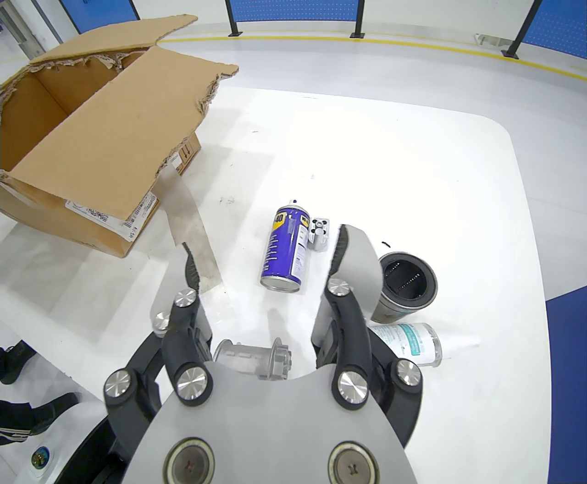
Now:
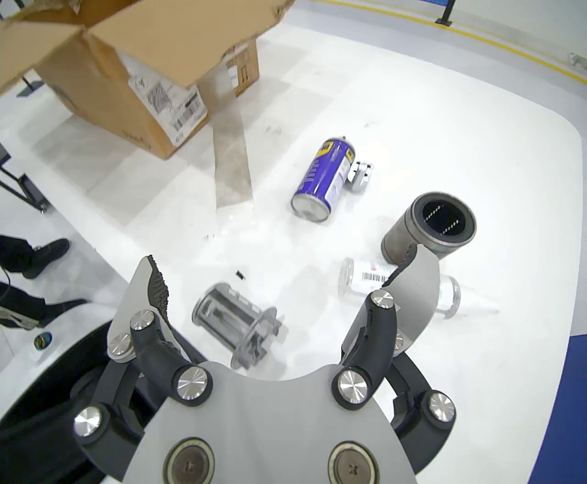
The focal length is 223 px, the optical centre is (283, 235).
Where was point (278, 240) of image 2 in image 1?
[256, 320]
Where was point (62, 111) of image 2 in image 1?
[5, 221]
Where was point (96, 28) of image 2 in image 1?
[17, 169]
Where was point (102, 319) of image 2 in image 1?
[98, 419]
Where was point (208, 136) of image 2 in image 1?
[163, 221]
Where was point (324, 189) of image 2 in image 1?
[289, 265]
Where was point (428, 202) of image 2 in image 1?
[387, 265]
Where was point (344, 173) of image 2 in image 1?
[303, 240]
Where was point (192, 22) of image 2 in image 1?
[118, 137]
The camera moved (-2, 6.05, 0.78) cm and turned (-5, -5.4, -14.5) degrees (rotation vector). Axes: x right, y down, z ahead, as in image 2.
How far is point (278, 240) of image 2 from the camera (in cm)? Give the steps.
Same point in image 1: (256, 320)
Lens distortion: small
Corrected for the turn = (256, 320) rotated by (5, 5.4, 14.5) degrees = (260, 291)
Disparity in y = 291 − 240 = 51 px
Pixels from centre = 291 − 235 = 56 px
Depth = (focal length × move down − pixels from centre × move ahead) / disparity = (223 × 6.05 − 56 × 0.78) / 51 = (1349.15 − 43.68) / 51 = 1305.47 / 51 = 25.6 cm
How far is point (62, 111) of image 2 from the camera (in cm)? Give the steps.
Same point in image 1: (5, 221)
Lens distortion: too large to triangulate
Estimated depth ≈ 39.8 cm
